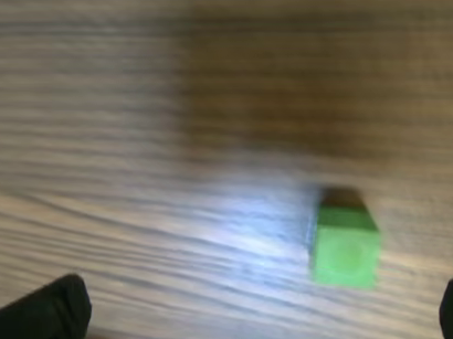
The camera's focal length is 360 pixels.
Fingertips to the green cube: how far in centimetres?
6 centimetres
